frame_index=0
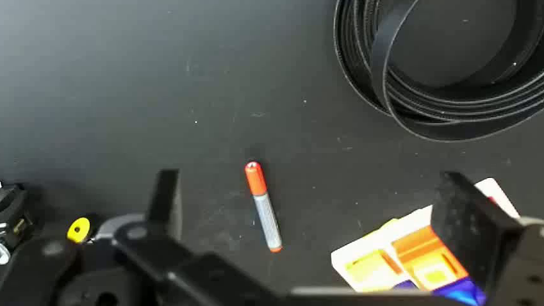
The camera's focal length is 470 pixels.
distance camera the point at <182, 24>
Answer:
0.457 m
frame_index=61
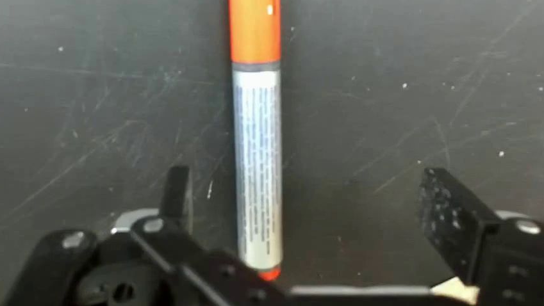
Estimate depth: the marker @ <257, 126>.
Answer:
0.178 m
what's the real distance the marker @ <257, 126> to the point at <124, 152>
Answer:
0.057 m
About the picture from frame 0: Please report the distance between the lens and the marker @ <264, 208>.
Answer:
0.564 m
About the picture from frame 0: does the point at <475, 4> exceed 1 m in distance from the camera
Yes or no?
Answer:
no
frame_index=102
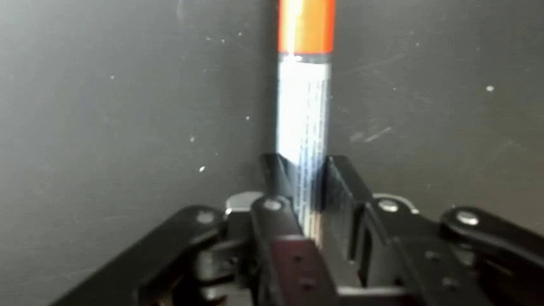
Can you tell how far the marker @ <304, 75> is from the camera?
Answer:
0.158 m
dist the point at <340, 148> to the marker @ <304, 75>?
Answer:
0.052 m
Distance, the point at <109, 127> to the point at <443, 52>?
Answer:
0.138 m
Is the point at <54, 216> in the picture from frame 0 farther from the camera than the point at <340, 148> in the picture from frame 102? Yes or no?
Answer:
yes
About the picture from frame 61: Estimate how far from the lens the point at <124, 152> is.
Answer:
0.190 m
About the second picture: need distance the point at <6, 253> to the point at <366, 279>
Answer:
0.165 m
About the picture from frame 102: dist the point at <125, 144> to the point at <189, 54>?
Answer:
0.046 m
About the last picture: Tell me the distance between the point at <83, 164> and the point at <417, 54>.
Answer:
0.143 m
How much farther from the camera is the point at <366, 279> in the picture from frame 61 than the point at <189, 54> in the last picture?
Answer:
0.051 m
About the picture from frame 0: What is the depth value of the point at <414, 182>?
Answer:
0.563 m
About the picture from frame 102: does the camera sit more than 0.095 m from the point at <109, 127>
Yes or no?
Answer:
yes
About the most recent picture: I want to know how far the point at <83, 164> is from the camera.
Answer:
0.188 m
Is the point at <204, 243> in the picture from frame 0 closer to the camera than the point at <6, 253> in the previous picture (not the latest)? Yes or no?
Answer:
no
